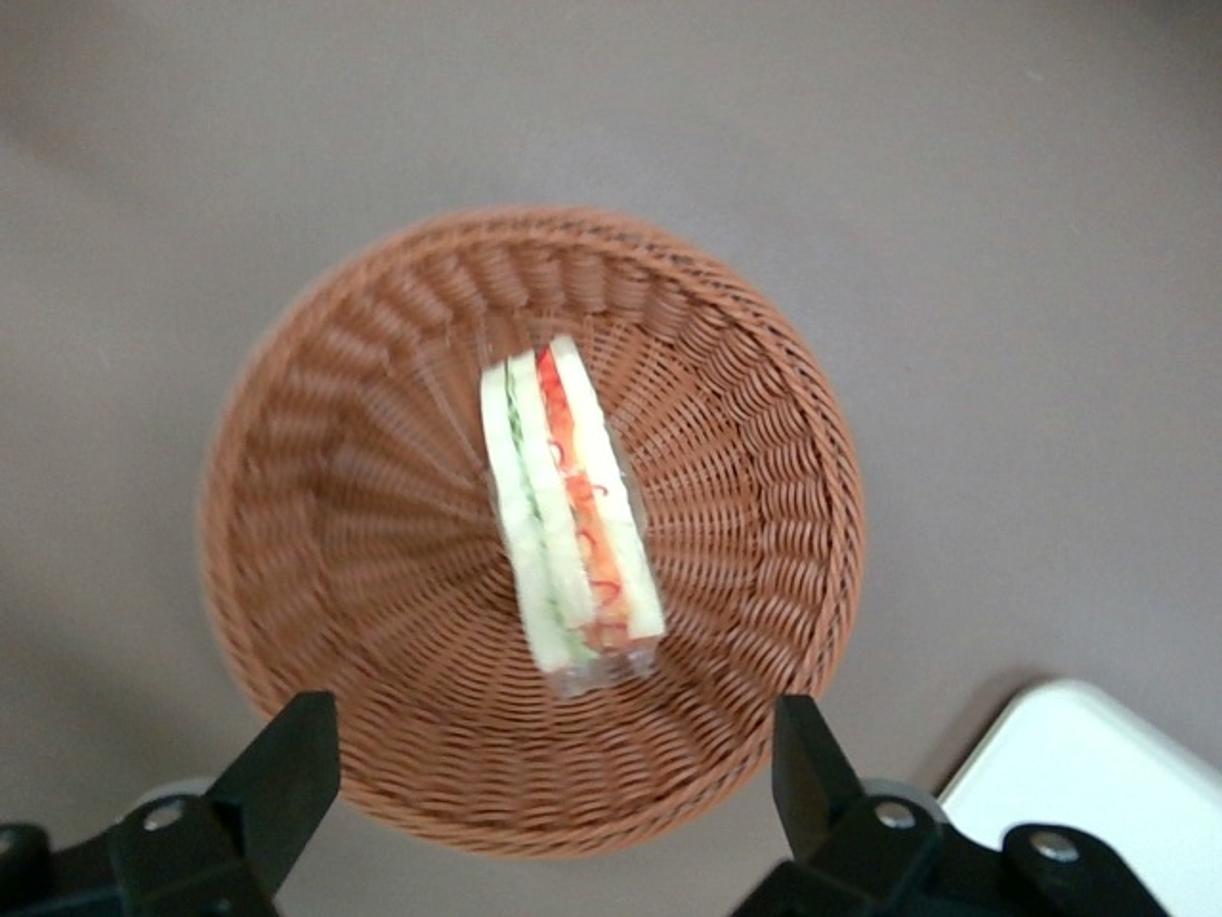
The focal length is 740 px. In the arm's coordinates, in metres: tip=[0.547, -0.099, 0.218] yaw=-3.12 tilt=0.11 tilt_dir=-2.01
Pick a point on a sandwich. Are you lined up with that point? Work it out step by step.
Sandwich: at (569, 518)
Where the gripper would land: (567, 600)
Offset right in the picture ≈ 0.001 m
Offset up in the picture ≈ 0.027 m
Picture right, in the arm's axes = (cos(yaw), sin(yaw)) = (cos(-3.12), sin(-3.12)) = (-1.000, -0.022)
Picture up, in the arm's axes = (-sin(yaw), cos(yaw)) = (0.022, -1.000)
Move = offset right × picture right + offset up × picture up = 0.001 × (-1.000, -0.022) + 0.027 × (0.022, -1.000) = (0.000, -0.027) m
New position = tip + move = (0.547, -0.099) + (0.000, -0.027) = (0.547, -0.126) m
Length of the move = √(0.000² + (-0.027)²) = 0.027 m
Lined up (within 0.02 m)? 0.027 ≥ 0.02, so no
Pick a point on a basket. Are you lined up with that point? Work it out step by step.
Basket: at (344, 575)
Where the gripper would land: (567, 600)
Offset right in the picture ≈ -0.112 m
Offset up in the picture ≈ -0.013 m (measured in the arm's xy plane; from this camera angle, the point appears above the landing spot)
Picture right, in the arm's axes = (cos(yaw), sin(yaw)) = (cos(-3.12), sin(-3.12)) = (-1.000, -0.022)
Picture up, in the arm's axes = (-sin(yaw), cos(yaw)) = (0.022, -1.000)
Move = offset right × picture right + offset up × picture up = -0.112 × (-1.000, -0.022) + (-0.013) × (0.022, -1.000) = (0.112, 0.015) m
New position = tip + move = (0.547, -0.099) + (0.112, 0.015) = (0.659, -0.084) m
Length of the move = √(0.112² + 0.015²) = 0.113 m
Lined up (within 0.02 m)? 0.113 ≥ 0.02, so no
